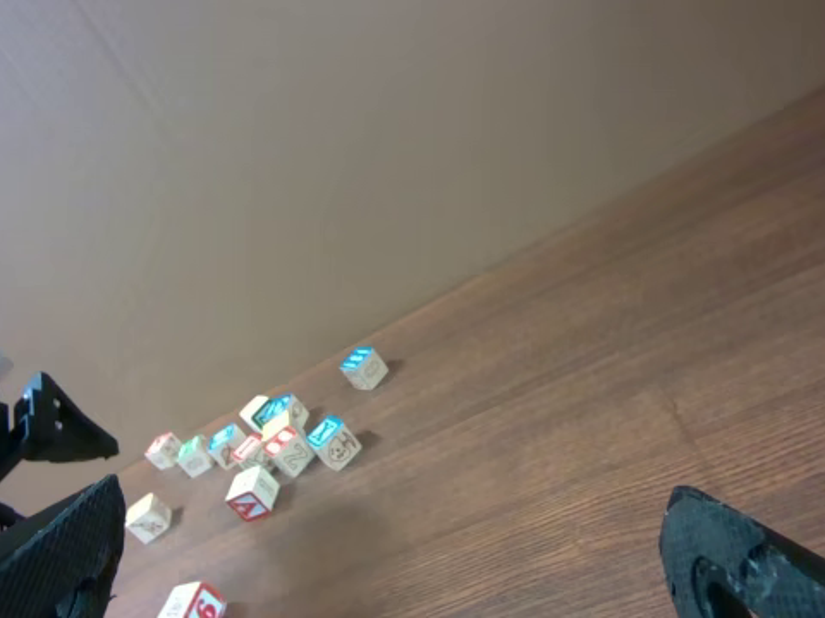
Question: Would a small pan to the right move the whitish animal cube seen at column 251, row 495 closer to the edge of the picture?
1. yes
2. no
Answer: 1.

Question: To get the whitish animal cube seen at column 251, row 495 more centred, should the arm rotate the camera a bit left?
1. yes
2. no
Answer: 1.

